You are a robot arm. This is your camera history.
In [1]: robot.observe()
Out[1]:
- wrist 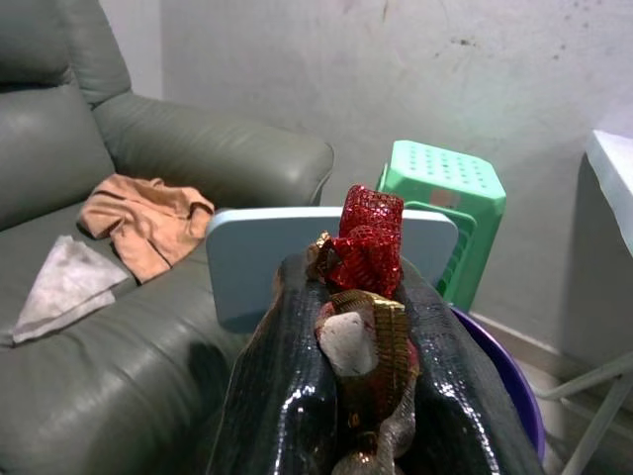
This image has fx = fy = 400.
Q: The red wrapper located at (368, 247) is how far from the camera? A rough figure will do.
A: 7 cm
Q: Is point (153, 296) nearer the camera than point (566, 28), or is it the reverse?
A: point (153, 296)
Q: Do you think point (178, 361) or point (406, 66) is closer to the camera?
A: point (178, 361)
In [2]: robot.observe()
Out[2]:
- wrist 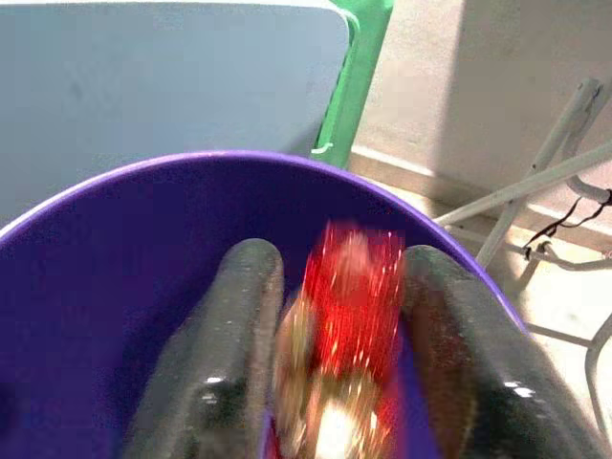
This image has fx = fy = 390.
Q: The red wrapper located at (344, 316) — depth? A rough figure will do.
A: 8 cm
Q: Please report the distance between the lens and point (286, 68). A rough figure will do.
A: 30 cm
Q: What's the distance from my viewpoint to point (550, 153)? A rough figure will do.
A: 73 cm
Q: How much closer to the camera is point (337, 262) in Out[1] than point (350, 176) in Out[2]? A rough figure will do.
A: 18 cm
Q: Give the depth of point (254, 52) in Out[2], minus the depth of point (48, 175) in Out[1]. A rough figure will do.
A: -54 cm
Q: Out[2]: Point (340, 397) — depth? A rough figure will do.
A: 8 cm
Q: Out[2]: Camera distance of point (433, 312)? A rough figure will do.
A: 8 cm
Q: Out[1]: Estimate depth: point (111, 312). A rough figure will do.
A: 61 cm
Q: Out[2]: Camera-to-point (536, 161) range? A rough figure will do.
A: 75 cm
